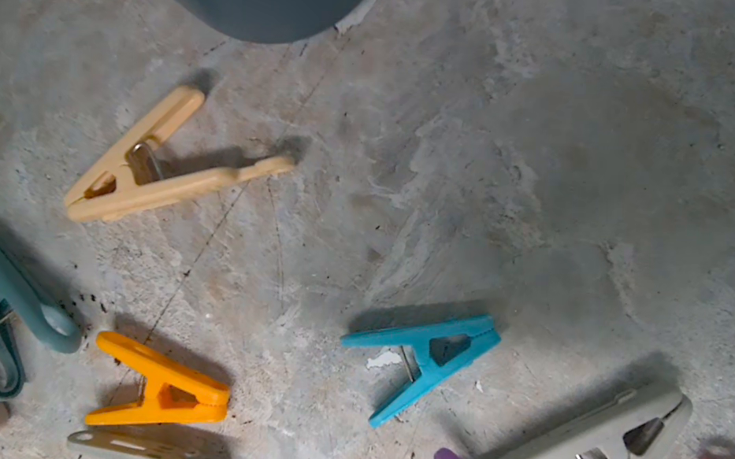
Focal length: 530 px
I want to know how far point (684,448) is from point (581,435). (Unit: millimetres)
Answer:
38 mm
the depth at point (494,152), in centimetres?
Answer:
17.6 cm
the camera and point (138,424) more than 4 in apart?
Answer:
yep
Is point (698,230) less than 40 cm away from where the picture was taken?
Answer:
yep
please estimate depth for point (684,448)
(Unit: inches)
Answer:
6.5 in
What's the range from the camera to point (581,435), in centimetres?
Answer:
15.6 cm
